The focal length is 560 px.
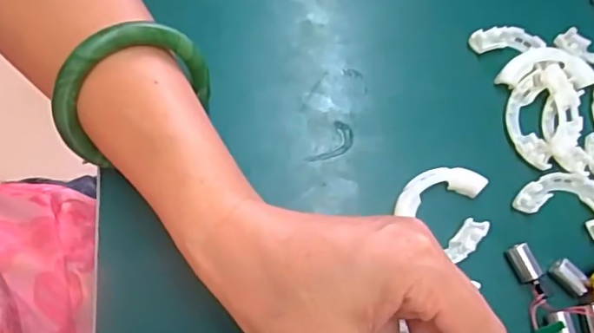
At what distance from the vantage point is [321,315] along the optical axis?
21.0 cm

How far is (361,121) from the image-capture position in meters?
0.32

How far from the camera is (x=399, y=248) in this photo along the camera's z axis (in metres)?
0.21

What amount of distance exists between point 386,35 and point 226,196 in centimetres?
15.7

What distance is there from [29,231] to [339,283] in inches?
10.92

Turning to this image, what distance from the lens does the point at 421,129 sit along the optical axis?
0.32 m

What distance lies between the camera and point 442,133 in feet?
1.05

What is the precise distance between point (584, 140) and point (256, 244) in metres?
0.20

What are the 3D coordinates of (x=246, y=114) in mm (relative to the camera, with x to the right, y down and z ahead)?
(-29, -30, 320)

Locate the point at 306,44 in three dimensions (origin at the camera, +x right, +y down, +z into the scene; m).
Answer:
(0.006, -0.072, 0.331)

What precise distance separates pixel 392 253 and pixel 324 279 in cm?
2.8

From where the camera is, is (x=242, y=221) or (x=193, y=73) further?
(x=193, y=73)

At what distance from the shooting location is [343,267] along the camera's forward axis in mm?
212

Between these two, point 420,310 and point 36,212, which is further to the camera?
point 36,212

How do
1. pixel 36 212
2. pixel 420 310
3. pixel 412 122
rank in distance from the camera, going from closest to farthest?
pixel 420 310 → pixel 412 122 → pixel 36 212

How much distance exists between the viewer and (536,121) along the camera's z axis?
1.065ft

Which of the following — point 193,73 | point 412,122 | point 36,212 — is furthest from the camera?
point 36,212

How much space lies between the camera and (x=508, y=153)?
32.0 centimetres

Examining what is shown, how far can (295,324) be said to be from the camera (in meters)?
0.21

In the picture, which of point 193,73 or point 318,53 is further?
point 318,53

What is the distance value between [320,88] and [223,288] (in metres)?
0.14

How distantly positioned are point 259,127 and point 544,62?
6.59 inches

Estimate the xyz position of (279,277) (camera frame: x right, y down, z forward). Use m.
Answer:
(-0.007, 0.044, 0.219)
